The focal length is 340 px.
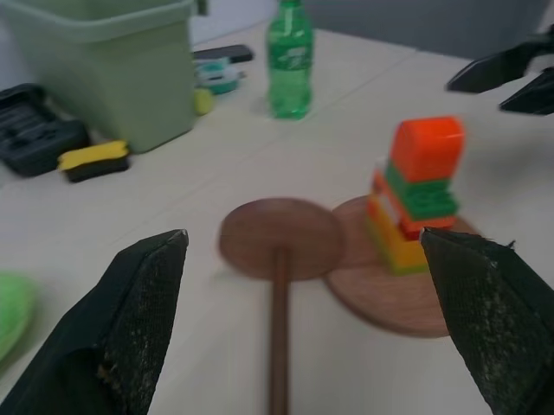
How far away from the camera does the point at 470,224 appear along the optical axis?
288mm

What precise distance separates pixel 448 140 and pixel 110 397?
0.206 meters

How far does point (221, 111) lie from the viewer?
487 millimetres

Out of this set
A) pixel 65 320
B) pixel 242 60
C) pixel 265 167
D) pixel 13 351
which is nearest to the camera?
pixel 65 320

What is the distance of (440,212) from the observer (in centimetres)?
21.9

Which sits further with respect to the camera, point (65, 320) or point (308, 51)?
point (308, 51)

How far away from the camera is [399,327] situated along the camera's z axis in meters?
0.236

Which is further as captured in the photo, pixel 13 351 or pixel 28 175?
pixel 28 175

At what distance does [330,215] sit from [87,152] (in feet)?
0.937

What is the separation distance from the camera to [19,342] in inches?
9.04

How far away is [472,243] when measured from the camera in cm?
8.0

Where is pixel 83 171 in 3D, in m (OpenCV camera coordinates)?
(-0.216, -0.045, 0.374)

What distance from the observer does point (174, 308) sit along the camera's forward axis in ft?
0.297

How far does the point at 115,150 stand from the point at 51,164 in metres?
0.087

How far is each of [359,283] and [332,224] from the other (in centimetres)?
5.5

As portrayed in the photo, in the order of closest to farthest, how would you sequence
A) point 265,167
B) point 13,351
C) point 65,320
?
point 65,320 < point 13,351 < point 265,167

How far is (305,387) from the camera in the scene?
211 millimetres

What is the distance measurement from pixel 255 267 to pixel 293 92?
273 millimetres

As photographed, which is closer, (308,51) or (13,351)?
(13,351)

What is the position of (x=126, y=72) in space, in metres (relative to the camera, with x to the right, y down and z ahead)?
(-0.157, -0.145, 0.348)

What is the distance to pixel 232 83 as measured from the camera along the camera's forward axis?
0.526m

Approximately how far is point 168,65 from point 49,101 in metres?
0.230

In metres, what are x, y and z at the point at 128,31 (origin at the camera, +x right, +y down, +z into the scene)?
(-0.143, -0.174, 0.321)
